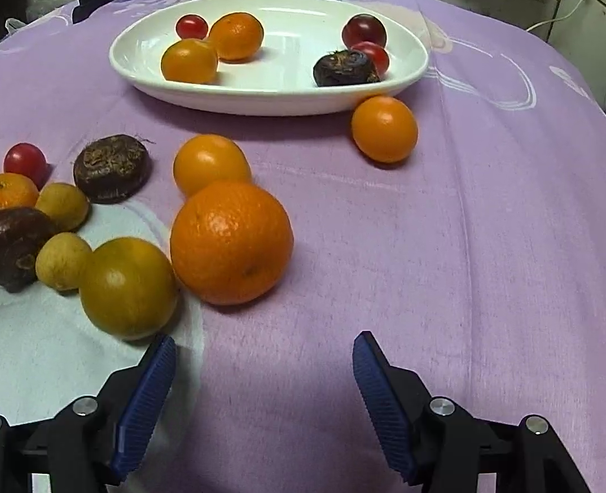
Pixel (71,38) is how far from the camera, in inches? 12.1 inches.
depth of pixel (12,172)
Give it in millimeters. 145 millimeters.
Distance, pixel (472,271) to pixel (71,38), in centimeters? 48.4 centimeters.
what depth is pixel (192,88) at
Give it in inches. 6.4 inches.
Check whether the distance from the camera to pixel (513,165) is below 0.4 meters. Yes.
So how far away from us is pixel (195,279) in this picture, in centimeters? 11.3 centimeters.
